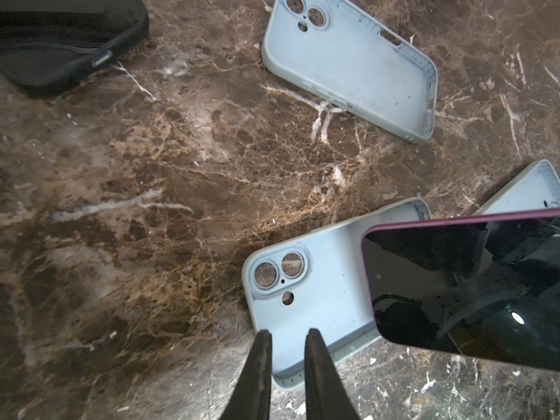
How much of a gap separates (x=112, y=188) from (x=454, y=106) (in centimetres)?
28.2

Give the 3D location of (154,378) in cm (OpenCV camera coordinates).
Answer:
(-6.2, 7.8, 11.9)

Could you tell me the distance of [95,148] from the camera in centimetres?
12.4

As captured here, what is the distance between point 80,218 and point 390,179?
0.643 ft

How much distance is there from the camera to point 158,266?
0.12 metres

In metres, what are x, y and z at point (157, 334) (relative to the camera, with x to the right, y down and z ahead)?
(-0.062, 0.059, 0.122)

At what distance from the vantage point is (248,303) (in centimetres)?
13.4

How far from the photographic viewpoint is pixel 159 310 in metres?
0.12

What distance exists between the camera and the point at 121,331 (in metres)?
0.12

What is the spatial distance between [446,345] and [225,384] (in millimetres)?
120

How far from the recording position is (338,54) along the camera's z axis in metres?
0.18

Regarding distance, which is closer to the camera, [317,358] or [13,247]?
[317,358]

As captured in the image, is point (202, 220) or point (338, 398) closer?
point (338, 398)

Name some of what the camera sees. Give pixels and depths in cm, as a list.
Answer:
- case (318, 291): 15.1 cm
- phone (500, 291): 10.5 cm

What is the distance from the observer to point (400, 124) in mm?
190

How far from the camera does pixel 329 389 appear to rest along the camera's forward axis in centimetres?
6.4

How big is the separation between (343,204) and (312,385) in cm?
11.4
